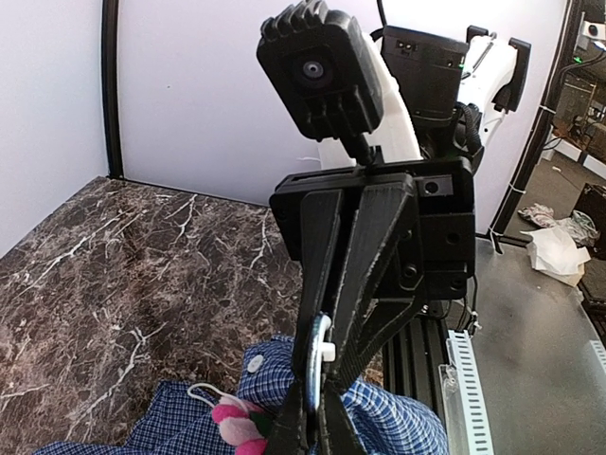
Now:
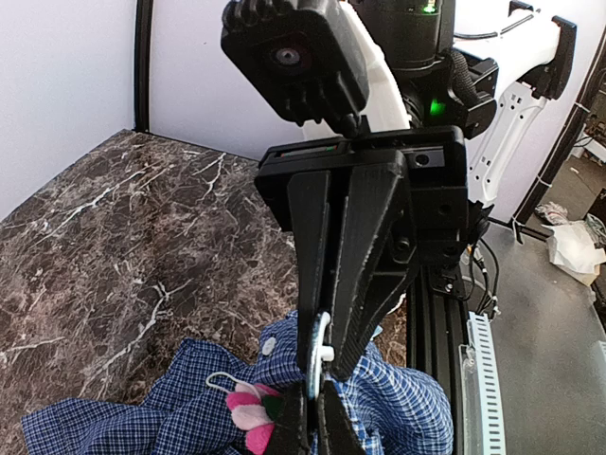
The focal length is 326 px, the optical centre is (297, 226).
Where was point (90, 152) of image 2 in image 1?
[66, 201]
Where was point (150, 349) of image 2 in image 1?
[129, 392]
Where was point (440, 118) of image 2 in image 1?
hidden
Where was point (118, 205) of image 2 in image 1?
[95, 253]
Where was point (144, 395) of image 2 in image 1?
[126, 436]
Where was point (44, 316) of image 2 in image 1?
[29, 364]
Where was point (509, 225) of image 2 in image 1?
[487, 236]
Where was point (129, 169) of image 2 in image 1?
[104, 216]
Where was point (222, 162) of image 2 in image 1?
[194, 204]
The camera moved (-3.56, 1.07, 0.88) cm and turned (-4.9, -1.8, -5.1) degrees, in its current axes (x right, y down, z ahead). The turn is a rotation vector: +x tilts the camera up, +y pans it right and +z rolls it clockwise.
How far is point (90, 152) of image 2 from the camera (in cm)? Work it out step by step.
Match in image 1: (66, 201)
Lens distortion: too large to triangulate
Depth ≈ 60.7 cm
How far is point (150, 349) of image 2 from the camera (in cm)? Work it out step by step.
Match in image 1: (129, 392)
Lens distortion: too large to triangulate
Depth ≈ 33.5 cm
